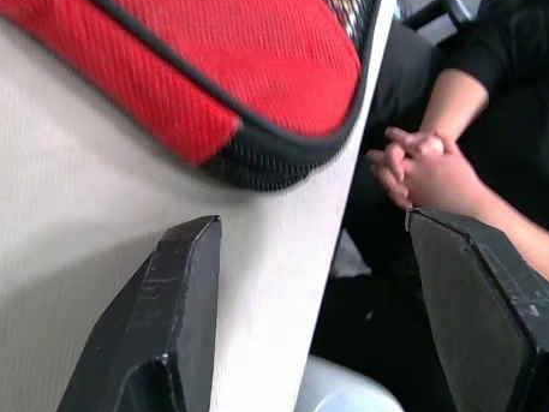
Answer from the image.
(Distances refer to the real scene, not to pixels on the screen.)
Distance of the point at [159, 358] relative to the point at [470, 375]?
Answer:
~2.0in
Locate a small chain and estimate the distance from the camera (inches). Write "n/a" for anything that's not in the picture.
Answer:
n/a
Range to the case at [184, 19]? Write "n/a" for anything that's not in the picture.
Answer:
~3.8in
